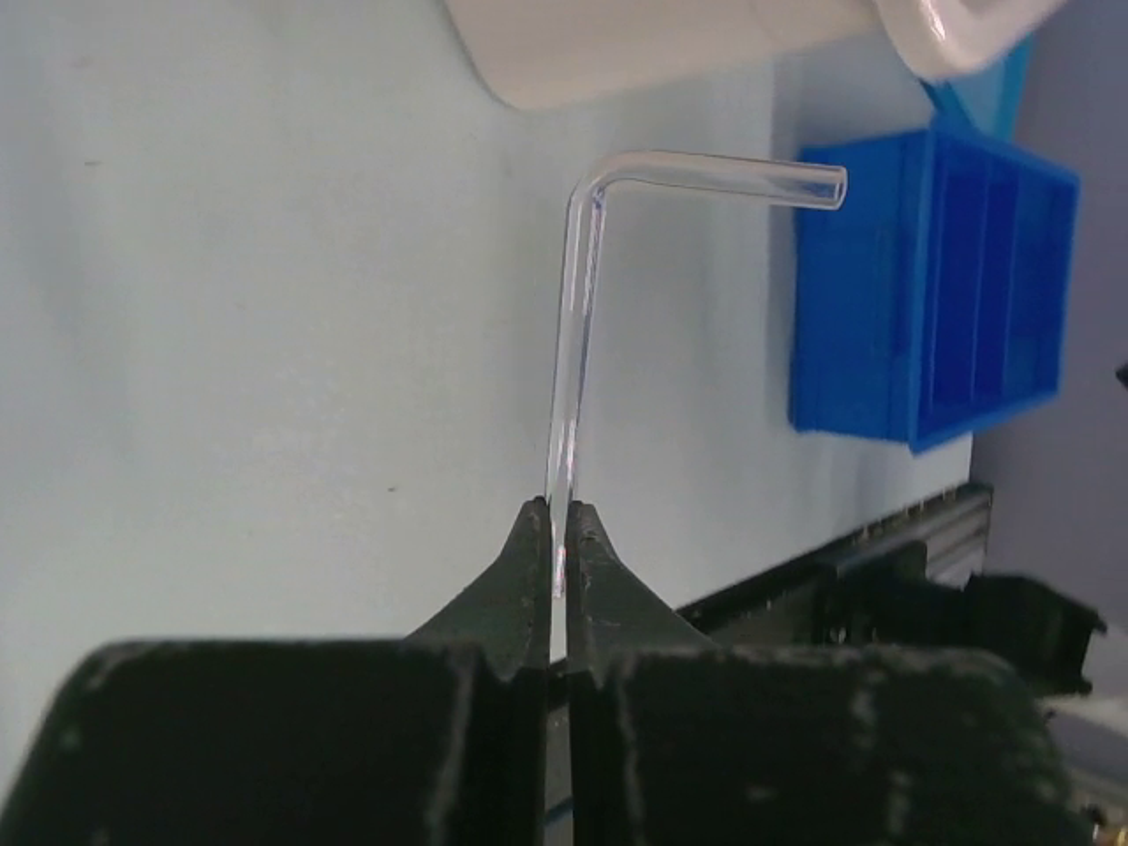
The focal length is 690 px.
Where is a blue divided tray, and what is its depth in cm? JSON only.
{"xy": [945, 378], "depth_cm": 54.3}
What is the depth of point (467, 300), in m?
0.287
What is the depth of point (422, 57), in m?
0.261
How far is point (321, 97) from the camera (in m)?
0.237
